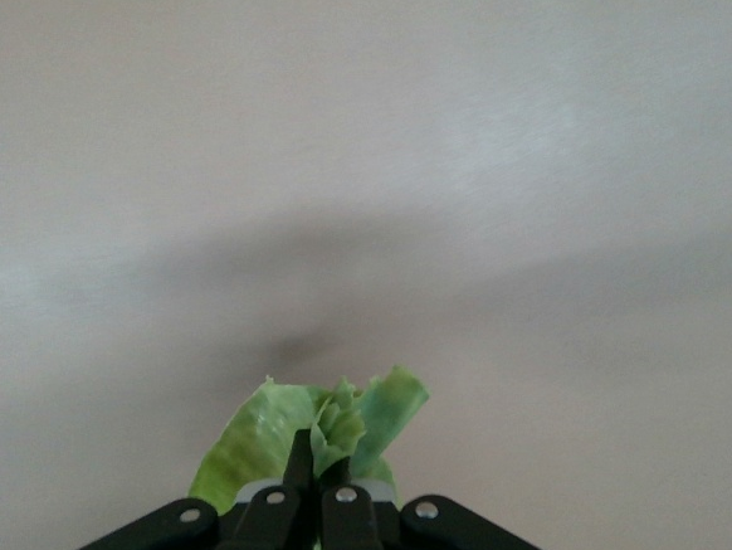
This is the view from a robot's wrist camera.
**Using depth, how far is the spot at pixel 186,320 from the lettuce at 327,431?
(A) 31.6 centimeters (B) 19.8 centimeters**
(B) 19.8 centimeters

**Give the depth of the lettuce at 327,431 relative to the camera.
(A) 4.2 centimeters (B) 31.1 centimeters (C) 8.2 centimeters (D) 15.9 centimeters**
(D) 15.9 centimeters

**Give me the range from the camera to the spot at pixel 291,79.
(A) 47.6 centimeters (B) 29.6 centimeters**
(B) 29.6 centimeters

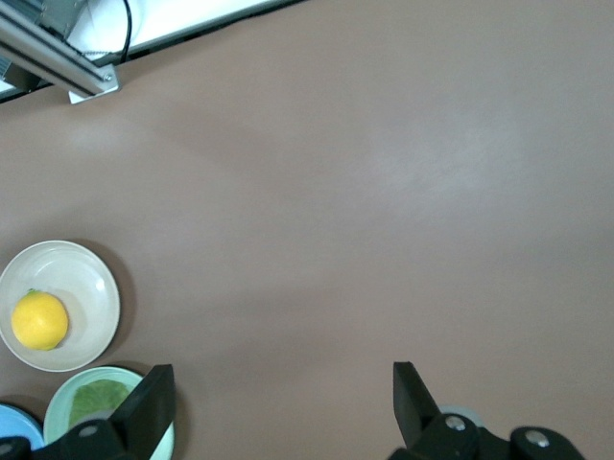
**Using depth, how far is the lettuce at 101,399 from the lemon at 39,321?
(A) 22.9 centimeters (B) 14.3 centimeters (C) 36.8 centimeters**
(B) 14.3 centimeters

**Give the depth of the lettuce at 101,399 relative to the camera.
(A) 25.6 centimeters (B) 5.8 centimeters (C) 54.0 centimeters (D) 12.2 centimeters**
(C) 54.0 centimeters

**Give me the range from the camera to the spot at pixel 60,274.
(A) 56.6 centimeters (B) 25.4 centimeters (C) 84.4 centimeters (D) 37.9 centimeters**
(A) 56.6 centimeters

